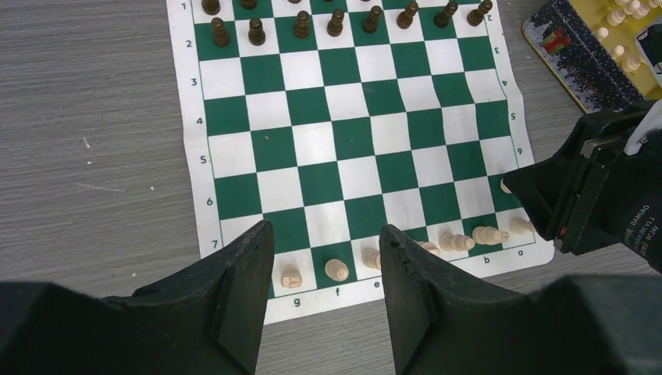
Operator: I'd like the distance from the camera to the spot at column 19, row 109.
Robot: Somewhere near 27.9cm.
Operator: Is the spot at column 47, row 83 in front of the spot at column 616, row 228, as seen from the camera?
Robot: no
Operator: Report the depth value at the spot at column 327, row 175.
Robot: It's roughly 31.0cm from the lens.
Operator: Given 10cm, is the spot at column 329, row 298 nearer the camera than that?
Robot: no
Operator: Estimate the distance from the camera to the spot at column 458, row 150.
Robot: Its depth is about 33.3cm.
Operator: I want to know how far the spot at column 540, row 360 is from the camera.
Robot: 4.0cm, roughly.
